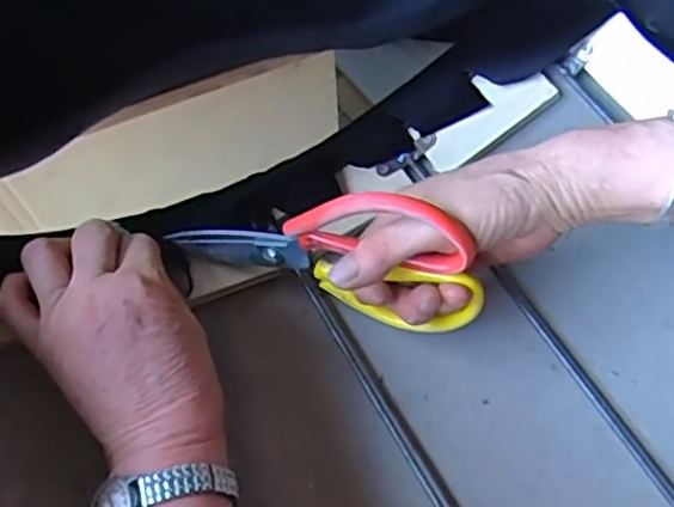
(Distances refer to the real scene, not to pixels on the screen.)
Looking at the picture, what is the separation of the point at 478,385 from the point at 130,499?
0.745 feet

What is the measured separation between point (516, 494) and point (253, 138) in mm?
465

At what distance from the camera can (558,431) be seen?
42.6 centimetres

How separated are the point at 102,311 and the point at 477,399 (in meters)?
0.239

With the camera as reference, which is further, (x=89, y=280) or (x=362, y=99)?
(x=362, y=99)

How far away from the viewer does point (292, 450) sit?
41.2 cm

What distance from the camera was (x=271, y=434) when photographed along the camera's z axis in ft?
1.357

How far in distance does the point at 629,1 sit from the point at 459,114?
12.9 centimetres

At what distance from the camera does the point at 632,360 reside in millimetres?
429

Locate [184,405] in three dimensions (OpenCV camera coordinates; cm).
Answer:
(-7.4, 7.4, 33.6)

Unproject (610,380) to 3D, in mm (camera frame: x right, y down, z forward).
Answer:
(169, 79, 430)

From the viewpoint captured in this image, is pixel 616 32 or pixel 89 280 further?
pixel 616 32

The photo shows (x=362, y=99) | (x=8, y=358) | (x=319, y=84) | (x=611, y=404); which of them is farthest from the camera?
(x=362, y=99)

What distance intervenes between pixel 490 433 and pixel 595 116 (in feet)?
0.713

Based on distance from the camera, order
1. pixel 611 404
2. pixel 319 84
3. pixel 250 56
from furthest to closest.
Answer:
pixel 319 84, pixel 250 56, pixel 611 404

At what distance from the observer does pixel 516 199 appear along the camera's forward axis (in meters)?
0.354

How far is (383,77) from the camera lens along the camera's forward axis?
1044mm

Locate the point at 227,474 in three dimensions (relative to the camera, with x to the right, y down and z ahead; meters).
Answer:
(-0.053, 0.106, 0.335)

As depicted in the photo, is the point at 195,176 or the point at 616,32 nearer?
the point at 616,32

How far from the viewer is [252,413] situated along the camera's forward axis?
1.370 feet

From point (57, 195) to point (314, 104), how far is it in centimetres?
27.7

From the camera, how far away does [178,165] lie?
0.716 meters

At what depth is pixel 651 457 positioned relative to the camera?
40.8cm
